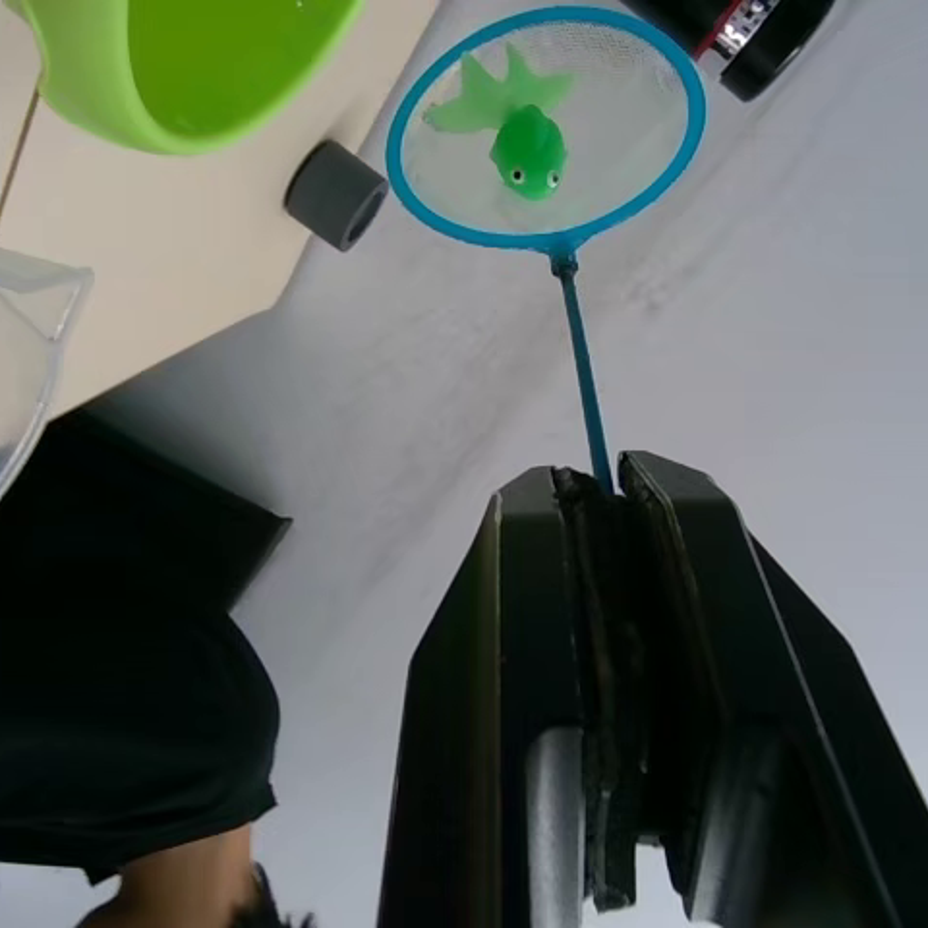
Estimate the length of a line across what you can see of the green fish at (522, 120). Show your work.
True span ≈ 2.9 cm
Edges: (461, 80), (565, 148)
Apparent span = sqrt((565 - 461)^2 + (148 - 80)^2) = 124 px
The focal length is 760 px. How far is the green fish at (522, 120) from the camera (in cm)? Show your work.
Depth = focal length * true span / apparent span = 760 * 2.9 / 124 = 17.8 cm
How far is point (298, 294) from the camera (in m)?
0.758
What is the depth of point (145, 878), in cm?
79.6
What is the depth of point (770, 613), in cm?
6.3
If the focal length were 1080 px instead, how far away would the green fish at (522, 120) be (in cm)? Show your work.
Depth = focal length * true span / apparent span = 1080 * 2.9 / 124 = 25.3 cm
